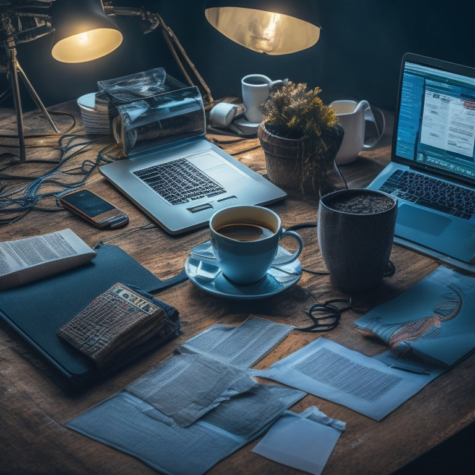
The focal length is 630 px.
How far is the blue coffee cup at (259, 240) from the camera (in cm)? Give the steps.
Endpoints: (211, 243), (302, 243)
Real span ≈ 17.1 cm
Apparent span = 302 − 211 = 91 px
Depth = focal length × real span / apparent span = 630 × 17.1 / 91 = 118.4 cm
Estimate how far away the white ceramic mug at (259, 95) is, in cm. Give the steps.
Endpoints: (259, 74), (259, 123)
Real span ≈ 14.5 cm
Apparent span = 123 − 74 = 49 px
Depth = focal length × real span / apparent span = 630 × 14.5 / 49 = 186.4 cm
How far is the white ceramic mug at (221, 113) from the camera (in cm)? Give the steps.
Endpoints: (209, 114), (236, 114)
Real span ≈ 8.3 cm
Apparent span = 236 − 209 = 27 px
Depth = focal length × real span / apparent span = 630 × 8.3 / 27 = 193.7 cm
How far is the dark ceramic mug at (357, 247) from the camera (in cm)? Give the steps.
Endpoints: (353, 188), (353, 293)
Real span ≈ 19.1 cm
Apparent span = 293 − 188 = 105 px
Depth = focal length × real span / apparent span = 630 × 19.1 / 105 = 114.6 cm
